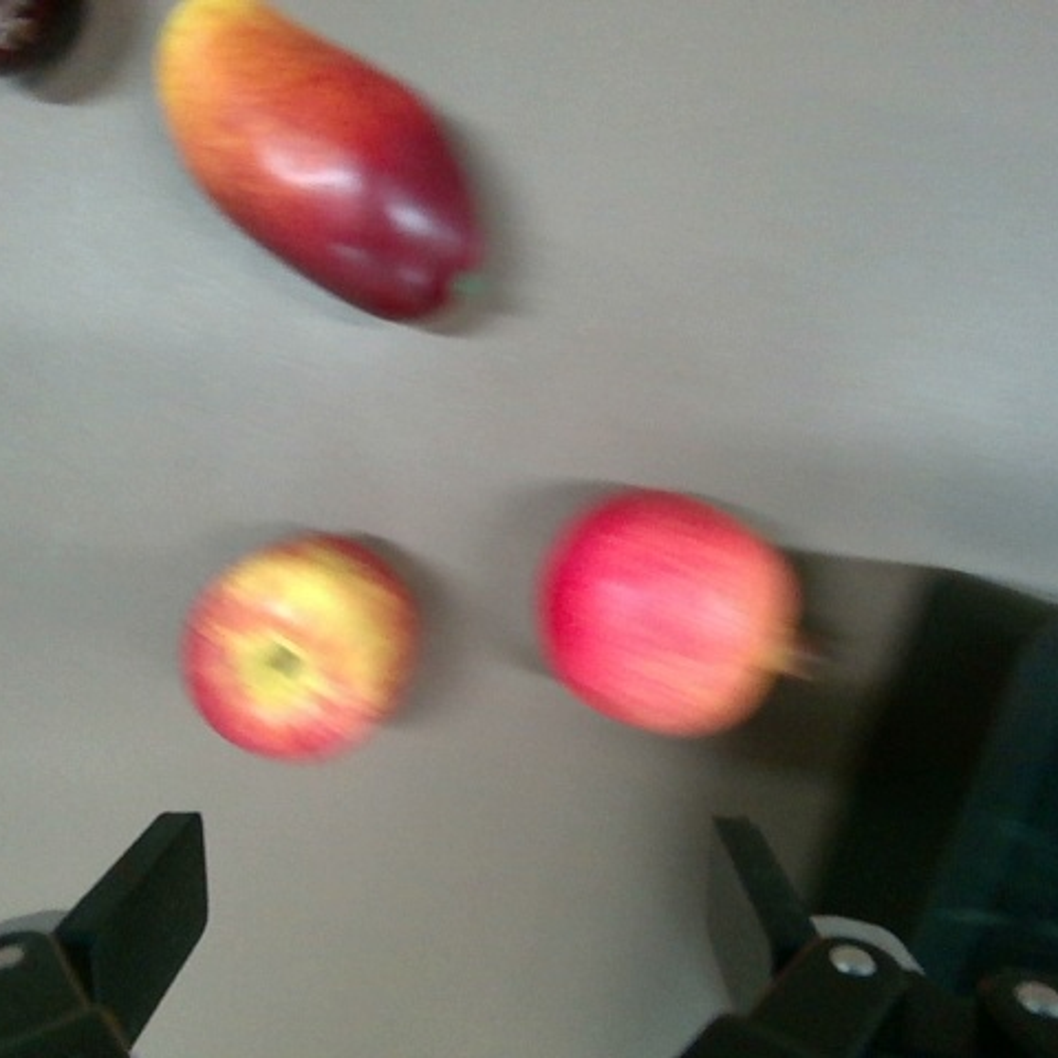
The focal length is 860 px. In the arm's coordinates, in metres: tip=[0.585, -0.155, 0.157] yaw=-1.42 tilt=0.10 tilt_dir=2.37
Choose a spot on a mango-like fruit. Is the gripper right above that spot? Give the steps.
Mango-like fruit: pixel (305, 142)
Going straight down, the gripper lands at: (517, 638)
Offset right in the picture ~ -0.053 m
Offset up in the picture ~ 0.164 m
Picture right, in the arm's axes = (cos(yaw), sin(yaw)) = (cos(-1.42), sin(-1.42)) = (0.150, -0.989)
Picture up, in the arm's axes = (-sin(yaw), cos(yaw)) = (0.989, 0.150)
Move = offset right * picture right + offset up * picture up = -0.053 * (0.150, -0.989) + 0.164 * (0.989, 0.150) = (0.154, 0.077) m
Goal = tip + move = (0.585, -0.155) + (0.154, 0.077) = (0.739, -0.078) m
Distance to move = sqrt(0.154**2 + 0.077**2) = 0.172 m
Lined up (within 0.02 m)? 0.172 >= 0.02, so no
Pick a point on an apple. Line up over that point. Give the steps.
Apple: pixel (305, 633)
Going straight down, the gripper lands at: (517, 638)
Offset right in the picture ~ -0.061 m
Offset up in the picture ~ 0.019 m
Picture right, in the arm's axes = (cos(yaw), sin(yaw)) = (cos(-1.42), sin(-1.42)) = (0.150, -0.989)
Picture up, in the arm's axes = (-sin(yaw), cos(yaw)) = (0.989, 0.150)
Move = offset right * picture right + offset up * picture up = -0.061 * (0.150, -0.989) + 0.019 * (0.989, 0.150) = (0.010, 0.063) m
Goal = tip + move = (0.585, -0.155) + (0.010, 0.063) = (0.595, -0.092) m
Distance to move = sqrt(0.010**2 + 0.063**2) = 0.064 m
Lined up before the move (within 0.02 m)? 0.064 >= 0.02, so no
